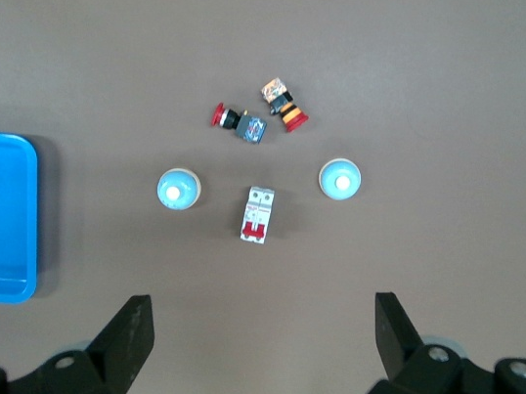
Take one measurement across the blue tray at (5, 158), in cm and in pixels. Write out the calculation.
Actual size ≈ 26.1 cm
Opposite edges: (5, 134), (5, 302)
Size in the image = 302 - 134 = 168 px
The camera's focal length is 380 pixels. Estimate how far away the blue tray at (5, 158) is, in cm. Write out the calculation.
Distance from the camera = focal length * actual size / size in the image = 380 * 26.1 / 168 = 59.0 cm
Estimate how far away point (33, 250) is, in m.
0.57
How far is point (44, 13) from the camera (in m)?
0.56
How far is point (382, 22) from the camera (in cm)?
56.6
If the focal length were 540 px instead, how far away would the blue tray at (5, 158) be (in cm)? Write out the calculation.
Distance from the camera = focal length * actual size / size in the image = 540 * 26.1 / 168 = 83.9 cm
